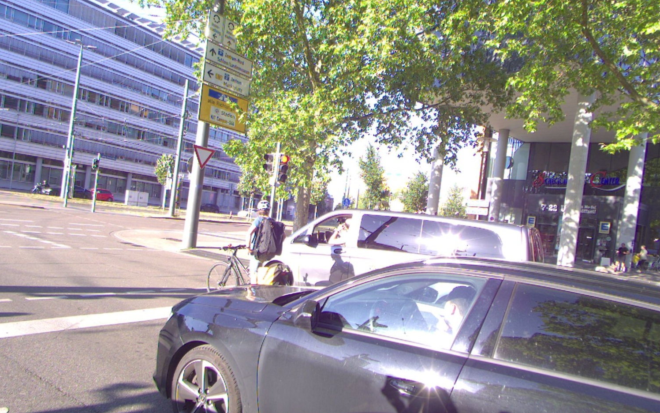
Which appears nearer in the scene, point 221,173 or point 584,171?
point 584,171

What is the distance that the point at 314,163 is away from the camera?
634 inches

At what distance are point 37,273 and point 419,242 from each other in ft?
21.8

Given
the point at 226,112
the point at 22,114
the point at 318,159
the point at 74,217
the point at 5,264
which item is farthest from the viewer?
the point at 22,114

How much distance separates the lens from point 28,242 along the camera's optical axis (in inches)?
451

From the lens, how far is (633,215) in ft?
88.9

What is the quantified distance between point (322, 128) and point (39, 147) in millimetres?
51406

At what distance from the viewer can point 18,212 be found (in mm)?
20730

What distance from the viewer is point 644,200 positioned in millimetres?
33421

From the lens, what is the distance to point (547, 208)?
111ft

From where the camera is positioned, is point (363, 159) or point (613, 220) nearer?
point (613, 220)

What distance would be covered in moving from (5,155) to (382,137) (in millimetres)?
51635

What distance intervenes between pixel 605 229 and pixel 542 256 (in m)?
28.6

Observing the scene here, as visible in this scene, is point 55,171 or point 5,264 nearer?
point 5,264

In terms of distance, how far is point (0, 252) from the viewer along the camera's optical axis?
934 cm

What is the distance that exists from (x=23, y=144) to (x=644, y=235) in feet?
213

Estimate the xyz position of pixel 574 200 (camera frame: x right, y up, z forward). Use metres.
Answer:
(12.81, 0.26, 22.78)

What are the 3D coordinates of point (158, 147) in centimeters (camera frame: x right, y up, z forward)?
(-2650, 870, 6774)

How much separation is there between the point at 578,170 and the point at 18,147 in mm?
58943

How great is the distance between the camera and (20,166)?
178 feet

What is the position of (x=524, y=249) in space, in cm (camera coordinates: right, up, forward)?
(274, -58, 609)

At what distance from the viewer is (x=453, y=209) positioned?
178 ft

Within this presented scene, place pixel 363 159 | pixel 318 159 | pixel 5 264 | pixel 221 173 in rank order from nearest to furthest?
1. pixel 5 264
2. pixel 318 159
3. pixel 363 159
4. pixel 221 173
